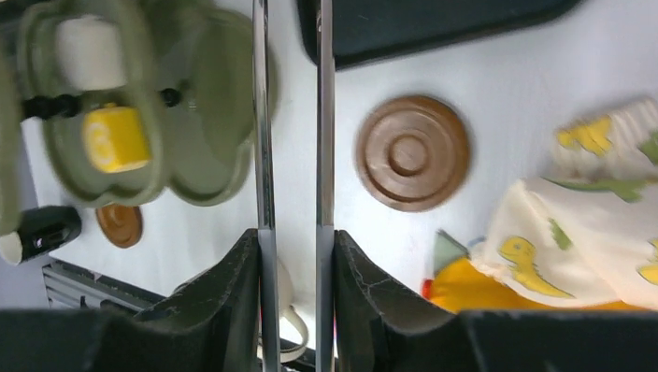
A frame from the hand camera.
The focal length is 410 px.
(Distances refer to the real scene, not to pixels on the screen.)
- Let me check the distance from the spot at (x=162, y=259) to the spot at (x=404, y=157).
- ~42.3 cm
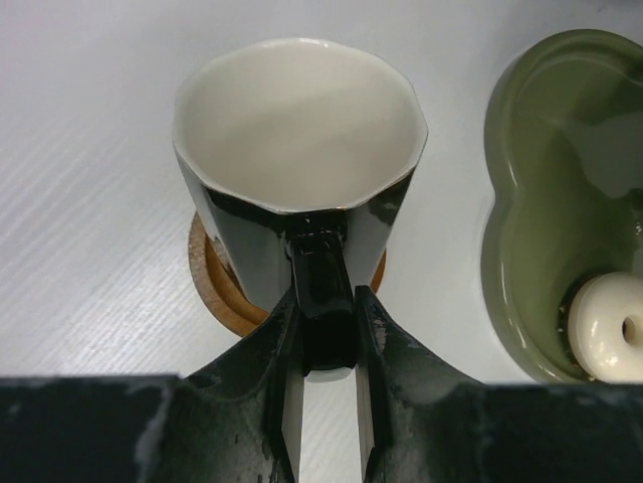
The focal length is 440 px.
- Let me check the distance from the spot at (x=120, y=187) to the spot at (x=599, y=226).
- ~30.0 cm
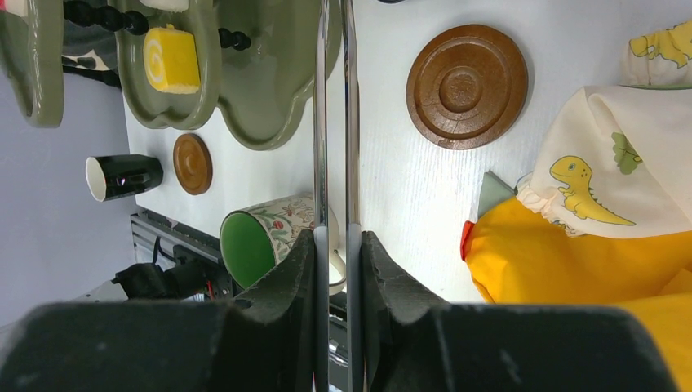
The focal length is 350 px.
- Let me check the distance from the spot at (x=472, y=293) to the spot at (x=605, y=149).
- ~19.1 cm
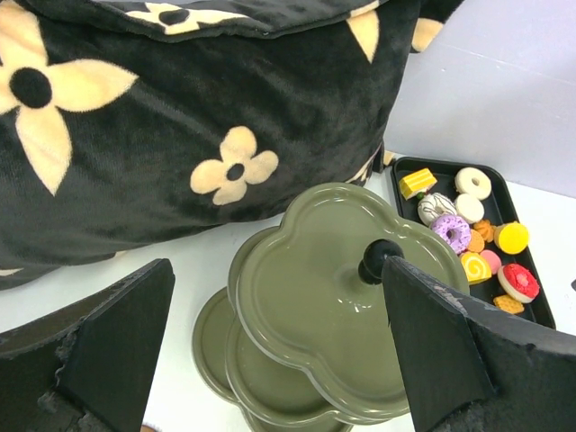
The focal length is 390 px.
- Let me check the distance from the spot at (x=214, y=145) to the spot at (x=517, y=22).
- ~44.0 cm
